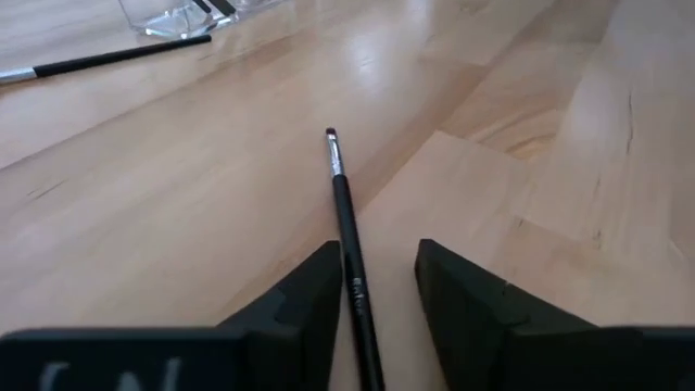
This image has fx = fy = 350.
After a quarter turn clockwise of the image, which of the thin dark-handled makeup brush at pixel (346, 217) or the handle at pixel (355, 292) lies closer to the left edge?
the handle
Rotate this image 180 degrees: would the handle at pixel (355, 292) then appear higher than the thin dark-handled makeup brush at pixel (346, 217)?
yes
